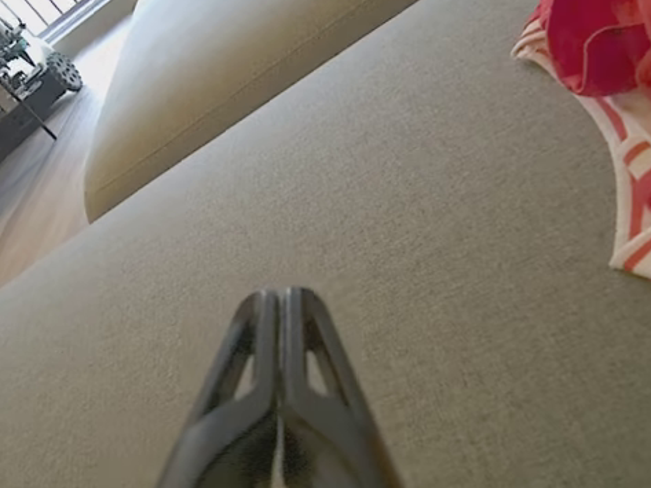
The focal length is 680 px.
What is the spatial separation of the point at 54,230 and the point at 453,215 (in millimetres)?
1788

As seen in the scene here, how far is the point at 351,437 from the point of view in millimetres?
75

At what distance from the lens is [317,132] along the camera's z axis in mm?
381

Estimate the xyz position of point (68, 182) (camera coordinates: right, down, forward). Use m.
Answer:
(-0.825, -0.199, 2.115)

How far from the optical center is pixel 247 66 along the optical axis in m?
0.704

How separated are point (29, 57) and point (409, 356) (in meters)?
3.240

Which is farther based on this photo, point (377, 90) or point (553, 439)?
point (377, 90)

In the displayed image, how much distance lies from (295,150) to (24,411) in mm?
204

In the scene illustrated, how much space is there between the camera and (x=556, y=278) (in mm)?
221

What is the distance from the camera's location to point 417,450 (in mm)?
208

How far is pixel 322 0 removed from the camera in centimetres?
70.0

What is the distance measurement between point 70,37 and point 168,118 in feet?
11.855

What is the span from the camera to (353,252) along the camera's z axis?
282mm

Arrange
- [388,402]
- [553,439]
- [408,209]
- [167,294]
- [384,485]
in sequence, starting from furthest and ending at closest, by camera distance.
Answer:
[167,294], [408,209], [388,402], [553,439], [384,485]

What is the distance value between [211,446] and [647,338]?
0.156m

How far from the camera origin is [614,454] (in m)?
0.180

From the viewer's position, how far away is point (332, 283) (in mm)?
276

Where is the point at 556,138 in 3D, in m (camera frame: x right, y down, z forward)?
(0.086, -0.040, 0.262)

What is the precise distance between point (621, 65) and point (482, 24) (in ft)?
0.476

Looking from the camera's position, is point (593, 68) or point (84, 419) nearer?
point (593, 68)

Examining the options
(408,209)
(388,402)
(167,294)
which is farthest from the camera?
(167,294)

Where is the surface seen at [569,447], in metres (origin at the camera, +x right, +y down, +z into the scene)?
(0.065, 0.055, 0.186)
